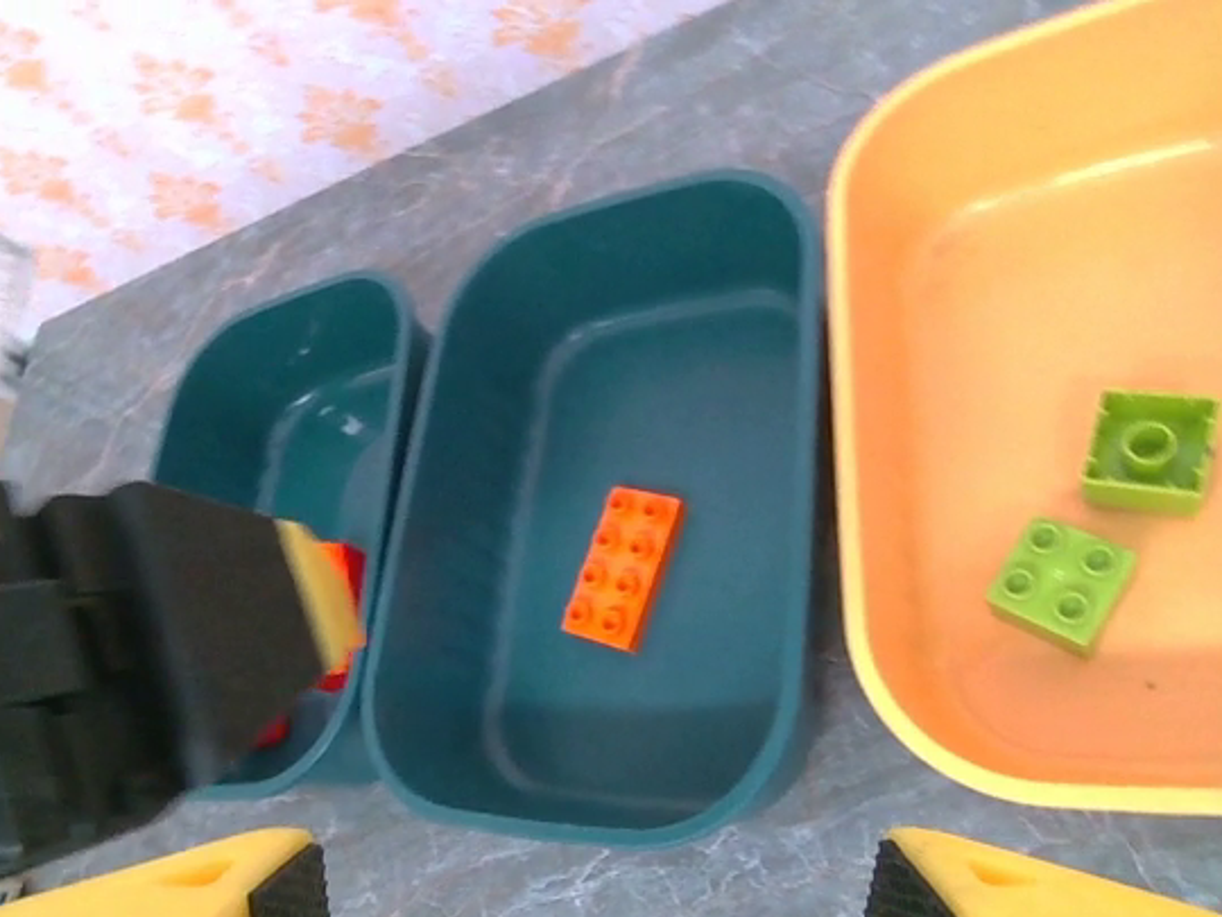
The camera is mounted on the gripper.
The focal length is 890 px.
Guess the length of the long orange brick seen at (623, 567).
=> 2.5 inches.
How far from the camera would you say the orange tray seen at (947, 295) is?
=> 13.1 inches.
Could you estimate how far the long orange brick seen at (623, 567) is from the camera?
=> 13.9 inches.
